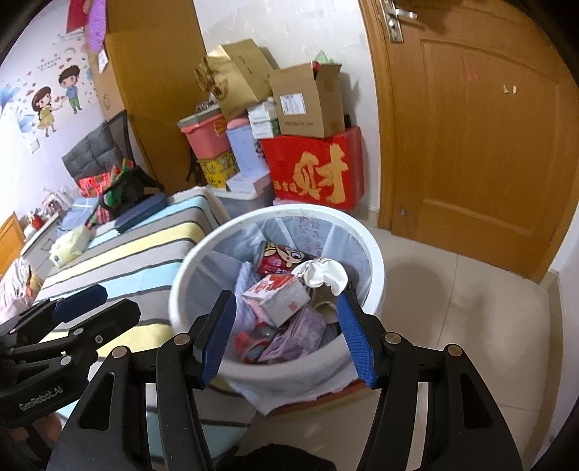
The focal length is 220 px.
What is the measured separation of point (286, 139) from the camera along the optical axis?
0.795 m

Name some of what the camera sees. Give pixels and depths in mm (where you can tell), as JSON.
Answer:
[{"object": "tissue pack", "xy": [71, 243]}, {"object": "strawberry milk carton", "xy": [277, 295], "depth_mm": 217}, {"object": "white trash bin", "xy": [376, 268], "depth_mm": 193}, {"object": "patterned paper cup", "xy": [324, 274], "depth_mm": 234}]

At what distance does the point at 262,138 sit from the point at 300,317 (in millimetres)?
815

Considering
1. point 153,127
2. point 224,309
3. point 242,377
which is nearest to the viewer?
point 224,309

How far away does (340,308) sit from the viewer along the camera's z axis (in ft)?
0.366

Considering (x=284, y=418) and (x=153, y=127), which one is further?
(x=153, y=127)

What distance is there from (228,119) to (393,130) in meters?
0.711

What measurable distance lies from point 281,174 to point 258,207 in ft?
0.622

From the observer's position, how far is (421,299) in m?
0.652

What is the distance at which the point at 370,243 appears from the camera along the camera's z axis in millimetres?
220

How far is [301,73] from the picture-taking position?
1.828ft

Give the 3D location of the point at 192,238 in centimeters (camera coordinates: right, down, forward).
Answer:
(-14.4, -0.3, 32.8)

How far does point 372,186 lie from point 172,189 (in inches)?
39.37

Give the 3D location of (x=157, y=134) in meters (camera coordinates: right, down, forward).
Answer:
(-0.637, -0.527, 0.892)

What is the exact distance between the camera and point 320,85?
22.13 inches

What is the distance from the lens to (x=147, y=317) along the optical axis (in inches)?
8.27

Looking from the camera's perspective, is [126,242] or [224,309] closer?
[224,309]

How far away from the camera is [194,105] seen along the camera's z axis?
0.983 m
